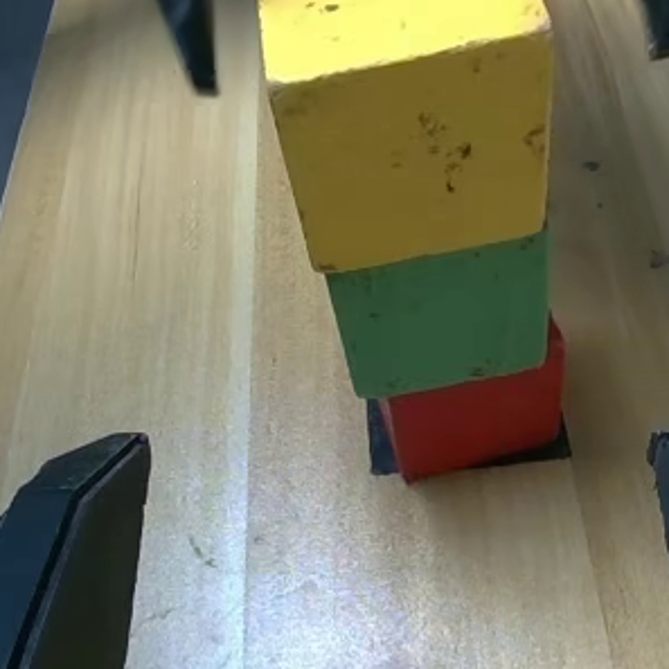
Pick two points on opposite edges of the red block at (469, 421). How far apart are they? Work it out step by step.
Actual size ≈ 4.3 cm
Endpoints: (394, 457), (565, 376)
Apparent size = √((565 - 394)² + (457 - 376)²) = 189 px
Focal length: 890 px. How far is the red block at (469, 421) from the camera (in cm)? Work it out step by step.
Depth = focal length × actual size / apparent size = 890 × 4.3 / 189 = 20.2 cm
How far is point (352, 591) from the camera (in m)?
0.206
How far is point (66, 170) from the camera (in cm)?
30.9
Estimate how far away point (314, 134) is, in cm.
13.4
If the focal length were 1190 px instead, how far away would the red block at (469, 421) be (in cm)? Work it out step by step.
Depth = focal length × actual size / apparent size = 1190 × 4.3 / 189 = 27.1 cm
